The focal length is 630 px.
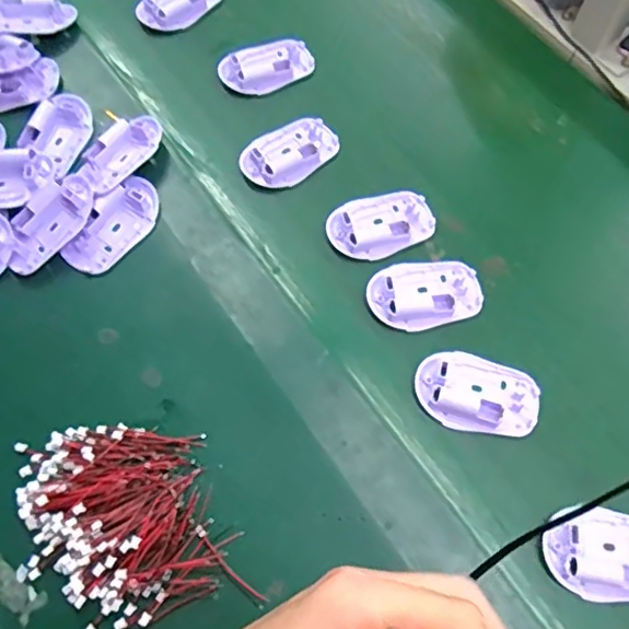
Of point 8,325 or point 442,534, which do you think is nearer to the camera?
point 442,534

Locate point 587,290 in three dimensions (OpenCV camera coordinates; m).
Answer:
(0.235, -0.021, 0.537)

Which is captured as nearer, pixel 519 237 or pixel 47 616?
pixel 47 616

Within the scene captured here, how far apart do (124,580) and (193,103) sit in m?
0.431

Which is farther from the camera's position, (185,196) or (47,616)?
(185,196)

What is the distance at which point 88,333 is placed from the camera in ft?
1.682

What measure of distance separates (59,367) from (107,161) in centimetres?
18.7

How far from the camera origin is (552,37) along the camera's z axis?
64.6 centimetres

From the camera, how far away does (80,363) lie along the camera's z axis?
503 millimetres

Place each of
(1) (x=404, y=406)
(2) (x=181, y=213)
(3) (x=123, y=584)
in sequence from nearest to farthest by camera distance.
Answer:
(3) (x=123, y=584) < (1) (x=404, y=406) < (2) (x=181, y=213)

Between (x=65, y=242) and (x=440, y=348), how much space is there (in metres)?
0.326

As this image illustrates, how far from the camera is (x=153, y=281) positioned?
53.0 cm

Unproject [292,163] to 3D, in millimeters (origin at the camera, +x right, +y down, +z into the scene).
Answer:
(-20, -139, 578)

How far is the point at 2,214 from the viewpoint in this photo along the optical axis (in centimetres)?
53.4

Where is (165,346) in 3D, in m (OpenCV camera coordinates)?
(-0.120, 0.026, 0.508)

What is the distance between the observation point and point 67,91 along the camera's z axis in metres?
0.601

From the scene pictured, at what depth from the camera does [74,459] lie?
45.9 cm

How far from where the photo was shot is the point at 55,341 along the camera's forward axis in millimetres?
511

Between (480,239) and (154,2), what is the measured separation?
1.353 ft

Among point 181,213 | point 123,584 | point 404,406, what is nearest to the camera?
point 123,584

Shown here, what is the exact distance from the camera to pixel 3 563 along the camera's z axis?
0.446 meters

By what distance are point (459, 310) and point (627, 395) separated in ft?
0.478

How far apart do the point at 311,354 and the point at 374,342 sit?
5.3 cm
